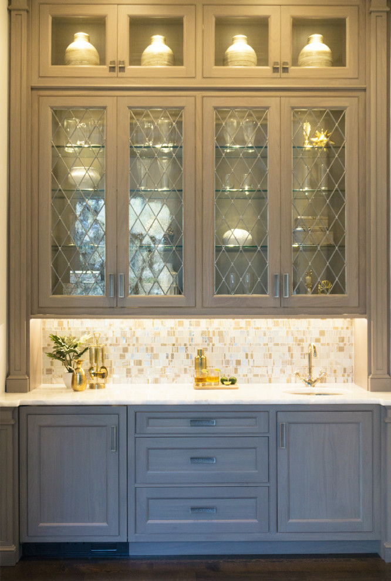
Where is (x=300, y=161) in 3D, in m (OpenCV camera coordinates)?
(0.58, -0.71, 2.92)

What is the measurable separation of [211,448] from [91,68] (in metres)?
2.13

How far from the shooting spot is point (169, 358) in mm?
3215

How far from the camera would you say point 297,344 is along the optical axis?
10.6 feet

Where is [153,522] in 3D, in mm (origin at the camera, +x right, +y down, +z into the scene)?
(-214, 1186, 2707)

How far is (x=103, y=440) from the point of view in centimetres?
272

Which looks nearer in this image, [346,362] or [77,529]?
[77,529]

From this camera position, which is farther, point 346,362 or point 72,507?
point 346,362

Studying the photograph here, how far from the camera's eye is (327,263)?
2922 mm

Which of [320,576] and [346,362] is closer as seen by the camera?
[320,576]

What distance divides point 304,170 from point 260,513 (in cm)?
183

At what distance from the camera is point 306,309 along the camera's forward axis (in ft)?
9.57

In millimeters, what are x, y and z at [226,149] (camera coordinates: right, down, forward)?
(169, -772, 2908)

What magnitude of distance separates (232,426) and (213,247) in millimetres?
955

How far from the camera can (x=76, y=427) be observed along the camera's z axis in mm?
2719

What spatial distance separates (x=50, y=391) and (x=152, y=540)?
0.96 m

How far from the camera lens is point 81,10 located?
2.89 metres

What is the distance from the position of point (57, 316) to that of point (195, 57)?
1600 mm

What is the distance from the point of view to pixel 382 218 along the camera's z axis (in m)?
2.89

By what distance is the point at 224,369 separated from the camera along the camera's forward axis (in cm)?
321

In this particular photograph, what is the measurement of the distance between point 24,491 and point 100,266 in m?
1.23
